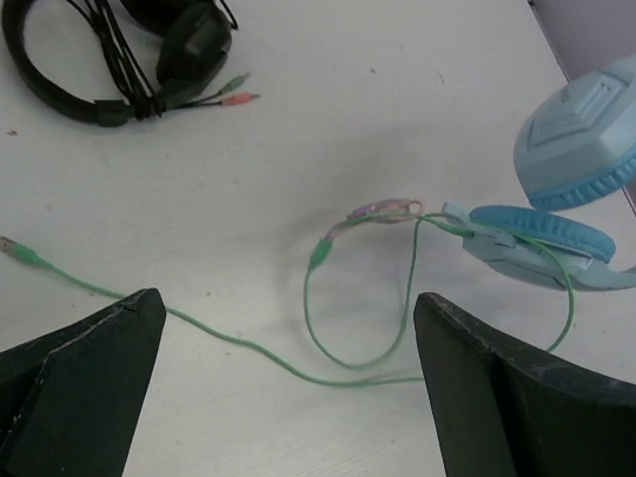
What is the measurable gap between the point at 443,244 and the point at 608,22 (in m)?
0.542

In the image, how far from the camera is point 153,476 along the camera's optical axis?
0.342 meters

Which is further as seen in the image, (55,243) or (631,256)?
(631,256)

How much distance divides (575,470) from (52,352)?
9.4cm

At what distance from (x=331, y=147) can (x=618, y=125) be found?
29.3cm

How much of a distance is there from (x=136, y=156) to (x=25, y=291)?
0.152 metres

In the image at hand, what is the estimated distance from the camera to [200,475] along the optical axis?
35.5 cm

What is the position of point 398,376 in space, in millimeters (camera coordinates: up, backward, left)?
(-137, -457, -80)

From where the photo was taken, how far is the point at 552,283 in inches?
13.98

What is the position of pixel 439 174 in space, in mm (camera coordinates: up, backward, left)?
(78, -578, -150)

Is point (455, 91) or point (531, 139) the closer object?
point (531, 139)

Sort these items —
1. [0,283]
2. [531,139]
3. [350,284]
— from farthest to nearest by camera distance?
1. [350,284]
2. [0,283]
3. [531,139]

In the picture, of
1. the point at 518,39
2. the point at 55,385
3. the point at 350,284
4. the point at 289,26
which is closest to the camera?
the point at 55,385

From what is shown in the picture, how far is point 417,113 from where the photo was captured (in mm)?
599

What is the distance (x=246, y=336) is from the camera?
16.13 inches

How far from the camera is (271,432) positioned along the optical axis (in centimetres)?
38.9

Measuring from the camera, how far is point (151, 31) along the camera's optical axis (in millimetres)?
470

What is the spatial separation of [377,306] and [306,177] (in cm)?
15.5

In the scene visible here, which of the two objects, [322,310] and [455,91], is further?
[455,91]

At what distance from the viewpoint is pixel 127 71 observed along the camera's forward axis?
16.10 inches

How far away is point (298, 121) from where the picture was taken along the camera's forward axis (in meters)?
0.517

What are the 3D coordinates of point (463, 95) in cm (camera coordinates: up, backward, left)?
(19.7, -64.9, -20.1)

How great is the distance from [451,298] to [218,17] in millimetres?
377
